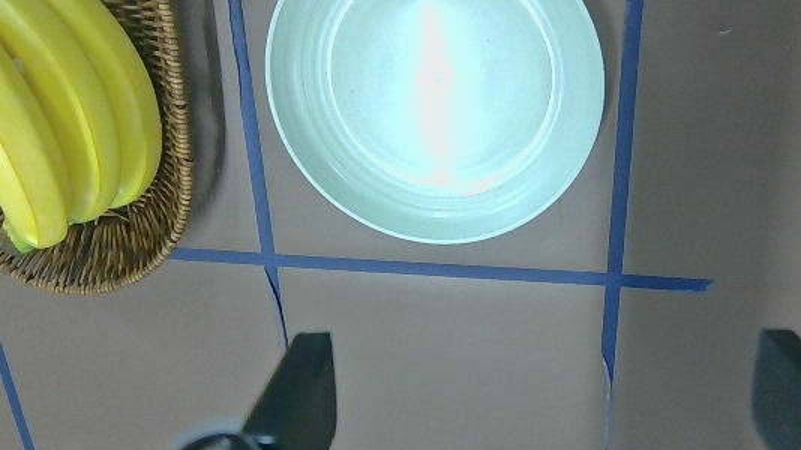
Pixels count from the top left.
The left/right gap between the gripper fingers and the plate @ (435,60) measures 2.0 inches to the left.
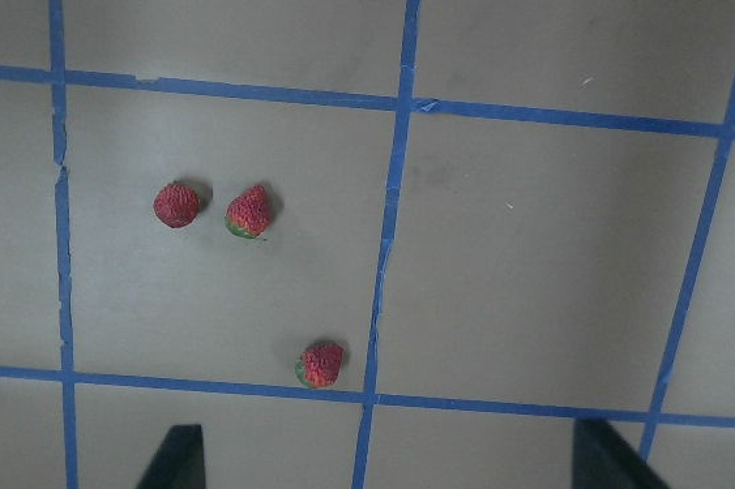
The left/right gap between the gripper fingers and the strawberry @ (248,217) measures 3.1 inches to the left.
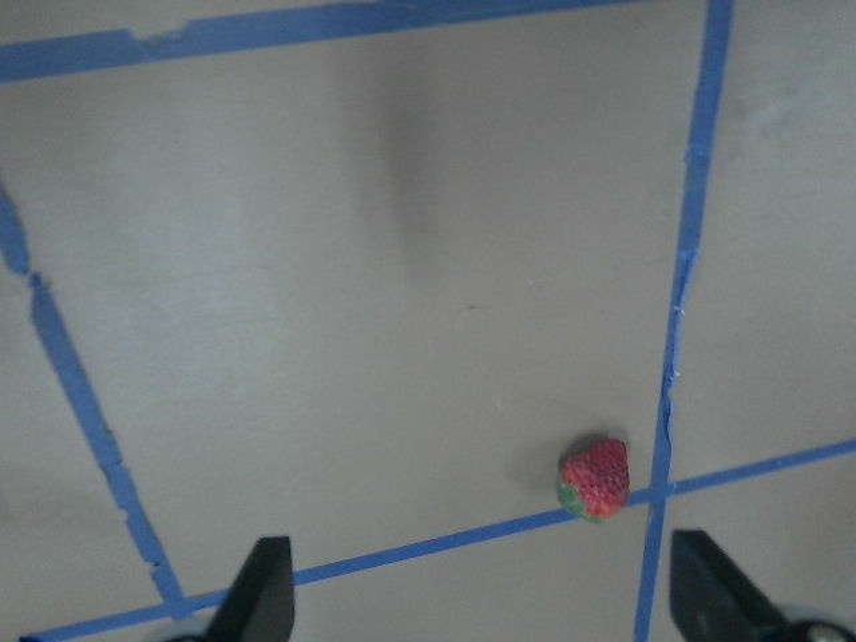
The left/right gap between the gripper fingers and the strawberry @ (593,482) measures 2.3 inches to the right.
